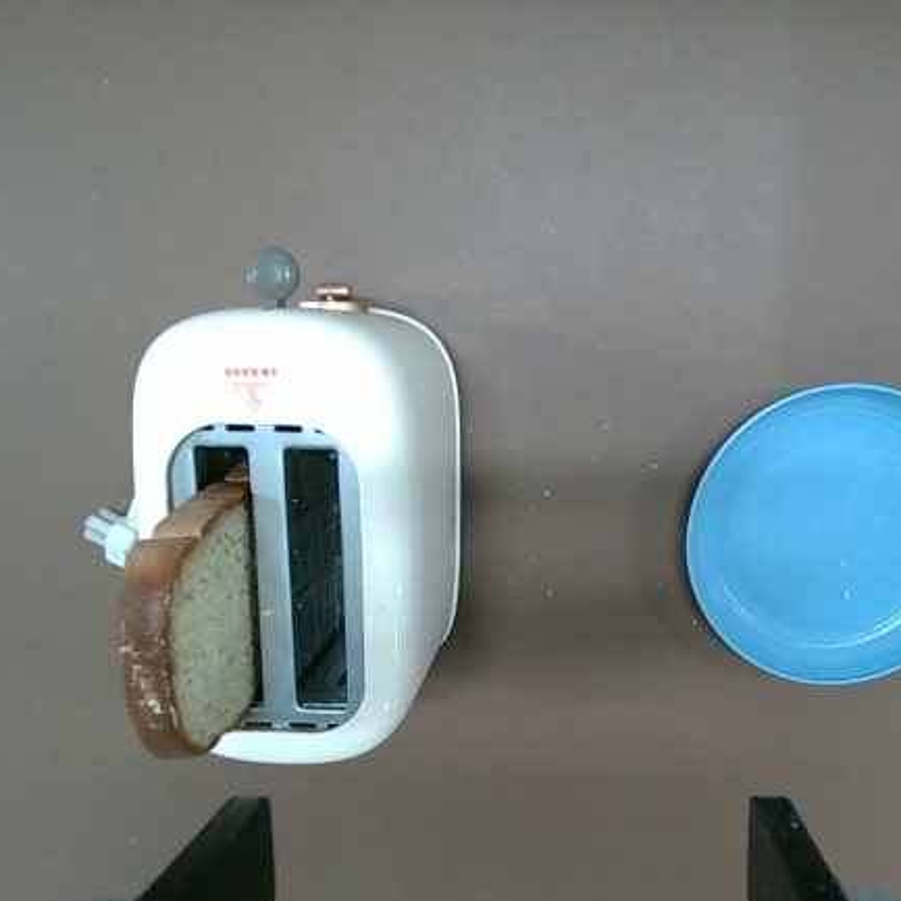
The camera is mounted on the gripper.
Measured only along the gripper's pointing direction, how far away from the fingertips is the blue plate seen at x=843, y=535, in millimeters? -> 370
Measured only along the gripper's pointing direction, how far away from the fingertips is the white toaster, in millimeters? -> 217
How far to the left or right of where the gripper is pointing is the blue plate, in millimeters? Count right as positive. -> 194
Where does the white toaster sit, left or right, with respect to the gripper? -> left
